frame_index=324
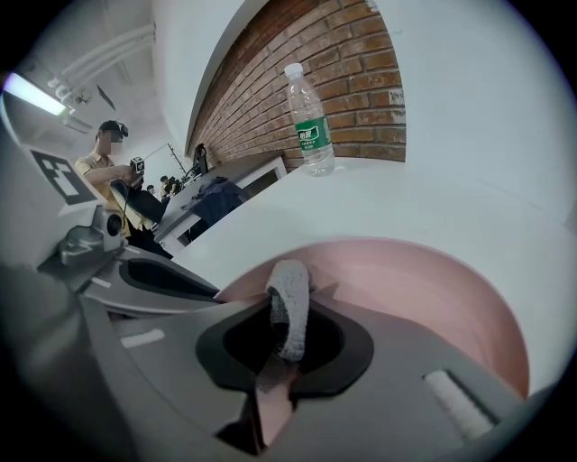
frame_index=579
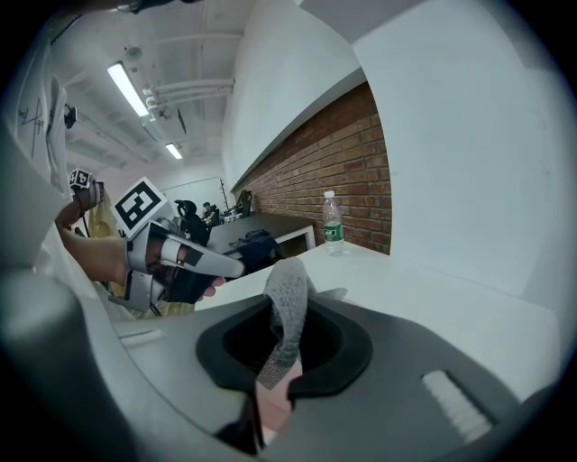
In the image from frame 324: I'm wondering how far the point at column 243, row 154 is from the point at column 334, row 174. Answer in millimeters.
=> 1092 millimeters.
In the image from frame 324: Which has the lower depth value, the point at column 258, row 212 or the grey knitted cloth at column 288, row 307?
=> The grey knitted cloth at column 288, row 307.
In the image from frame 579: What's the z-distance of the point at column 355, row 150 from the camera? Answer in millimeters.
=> 568 millimeters.
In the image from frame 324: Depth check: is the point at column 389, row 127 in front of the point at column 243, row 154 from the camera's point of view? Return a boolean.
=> True
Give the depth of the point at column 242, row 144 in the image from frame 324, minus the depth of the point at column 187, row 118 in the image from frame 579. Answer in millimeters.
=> -1223 millimeters.
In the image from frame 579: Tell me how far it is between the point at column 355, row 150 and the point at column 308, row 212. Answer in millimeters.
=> 582 millimeters.
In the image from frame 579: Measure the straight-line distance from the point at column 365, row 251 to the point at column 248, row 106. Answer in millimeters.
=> 1711 millimeters.
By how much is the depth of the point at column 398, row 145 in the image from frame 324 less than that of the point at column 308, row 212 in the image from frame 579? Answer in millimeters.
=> 727 millimeters.
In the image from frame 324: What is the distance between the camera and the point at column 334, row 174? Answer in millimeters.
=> 276 millimeters.
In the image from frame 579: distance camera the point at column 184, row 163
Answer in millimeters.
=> 3626 millimeters.
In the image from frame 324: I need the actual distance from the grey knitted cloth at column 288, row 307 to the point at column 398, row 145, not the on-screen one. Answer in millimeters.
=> 539 millimeters.
